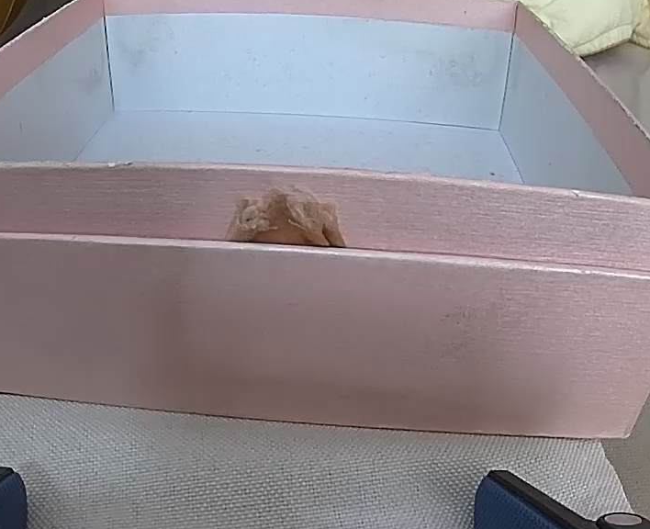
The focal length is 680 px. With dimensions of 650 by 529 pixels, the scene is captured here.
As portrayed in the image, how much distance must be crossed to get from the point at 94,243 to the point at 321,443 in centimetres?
7.1

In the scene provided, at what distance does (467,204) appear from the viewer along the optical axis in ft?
0.399

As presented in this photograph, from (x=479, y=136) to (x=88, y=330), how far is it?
22.8 cm

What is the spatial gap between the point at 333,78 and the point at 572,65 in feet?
0.447

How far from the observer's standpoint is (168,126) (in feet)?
1.007

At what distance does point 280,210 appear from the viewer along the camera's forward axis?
12.5 cm

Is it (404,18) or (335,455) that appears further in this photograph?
(404,18)

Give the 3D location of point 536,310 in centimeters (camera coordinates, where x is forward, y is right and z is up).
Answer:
(13.1, 4.2, -0.9)

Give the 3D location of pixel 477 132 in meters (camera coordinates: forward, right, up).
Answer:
(0.321, 0.074, 0.063)

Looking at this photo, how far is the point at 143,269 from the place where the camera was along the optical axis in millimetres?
129

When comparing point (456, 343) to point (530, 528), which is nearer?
point (530, 528)

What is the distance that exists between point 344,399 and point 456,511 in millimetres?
38

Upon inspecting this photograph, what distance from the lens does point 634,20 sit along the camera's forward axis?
72.8cm

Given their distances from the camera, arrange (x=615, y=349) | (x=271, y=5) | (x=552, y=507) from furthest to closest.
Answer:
(x=271, y=5) > (x=615, y=349) > (x=552, y=507)

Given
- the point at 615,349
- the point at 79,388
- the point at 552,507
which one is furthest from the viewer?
the point at 79,388

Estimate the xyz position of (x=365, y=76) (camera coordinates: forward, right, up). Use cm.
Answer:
(31.4, 2.0, 8.8)

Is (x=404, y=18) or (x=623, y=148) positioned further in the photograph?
(x=404, y=18)

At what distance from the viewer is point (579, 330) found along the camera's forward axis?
133 millimetres

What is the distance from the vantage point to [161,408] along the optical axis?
16.3 centimetres

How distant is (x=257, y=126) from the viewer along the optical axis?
309 mm

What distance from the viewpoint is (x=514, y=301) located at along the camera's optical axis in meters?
0.130

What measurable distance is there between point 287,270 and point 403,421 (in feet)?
0.161

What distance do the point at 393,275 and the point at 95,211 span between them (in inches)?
2.27
